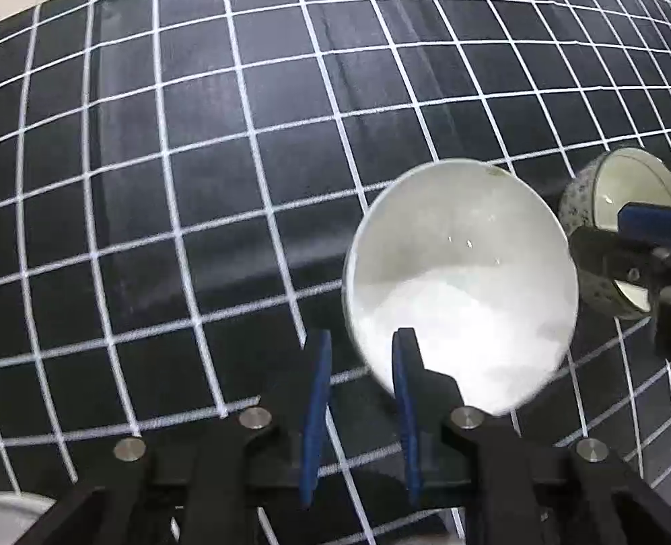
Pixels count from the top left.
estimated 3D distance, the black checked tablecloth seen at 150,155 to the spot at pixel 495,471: 9 in
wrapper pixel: No wrapper visible
